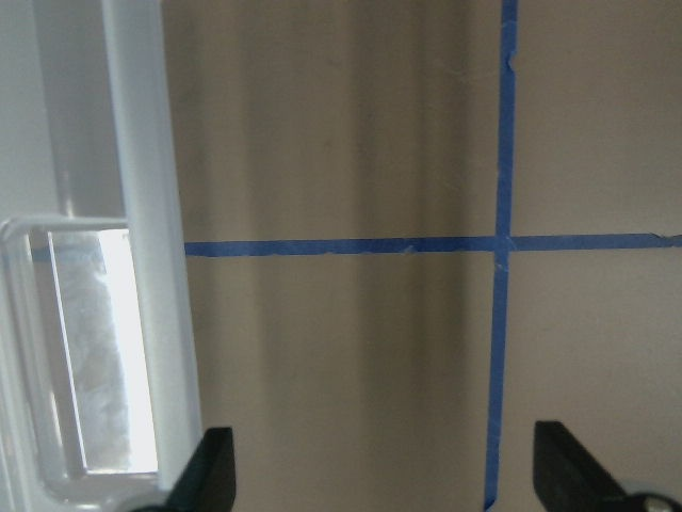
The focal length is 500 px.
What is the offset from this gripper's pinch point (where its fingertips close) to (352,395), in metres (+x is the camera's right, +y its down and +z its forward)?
(-0.006, 0.039, 0.184)

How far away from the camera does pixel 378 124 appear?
12.17 inches

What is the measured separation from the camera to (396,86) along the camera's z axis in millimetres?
305

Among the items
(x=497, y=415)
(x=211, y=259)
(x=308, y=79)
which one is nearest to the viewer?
(x=308, y=79)

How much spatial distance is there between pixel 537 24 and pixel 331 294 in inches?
8.28

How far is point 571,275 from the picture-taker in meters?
0.330

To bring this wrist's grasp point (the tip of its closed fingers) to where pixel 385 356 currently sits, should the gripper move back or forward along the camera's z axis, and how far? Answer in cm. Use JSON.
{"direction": "forward", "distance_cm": 17.9}

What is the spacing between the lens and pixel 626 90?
30.8cm

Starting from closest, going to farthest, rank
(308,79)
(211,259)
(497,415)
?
1. (308,79)
2. (211,259)
3. (497,415)

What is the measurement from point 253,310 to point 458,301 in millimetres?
138

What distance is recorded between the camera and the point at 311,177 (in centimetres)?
31.5

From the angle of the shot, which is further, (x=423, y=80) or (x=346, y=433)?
(x=346, y=433)

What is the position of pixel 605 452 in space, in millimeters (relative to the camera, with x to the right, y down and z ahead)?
(189, 142, 356)

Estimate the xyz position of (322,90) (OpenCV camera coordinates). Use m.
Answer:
(-0.013, -0.102, 0.305)

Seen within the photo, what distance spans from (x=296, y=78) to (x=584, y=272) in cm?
22.5

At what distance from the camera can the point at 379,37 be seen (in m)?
0.299

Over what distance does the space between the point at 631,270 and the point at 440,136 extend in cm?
15.8

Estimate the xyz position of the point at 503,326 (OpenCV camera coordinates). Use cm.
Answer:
(10.9, 4.8, 33.6)

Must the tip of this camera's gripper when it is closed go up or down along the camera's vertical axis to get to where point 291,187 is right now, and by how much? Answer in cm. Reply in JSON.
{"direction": "up", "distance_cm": 10.1}

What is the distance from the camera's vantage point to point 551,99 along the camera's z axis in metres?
0.308

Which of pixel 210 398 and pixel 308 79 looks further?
pixel 210 398

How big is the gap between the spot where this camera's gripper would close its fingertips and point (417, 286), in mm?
178

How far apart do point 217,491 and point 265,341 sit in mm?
209

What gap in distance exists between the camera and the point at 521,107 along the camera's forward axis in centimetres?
30.9

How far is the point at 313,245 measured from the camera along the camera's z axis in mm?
323

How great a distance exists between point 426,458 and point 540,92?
258mm

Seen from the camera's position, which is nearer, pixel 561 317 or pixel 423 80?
pixel 423 80
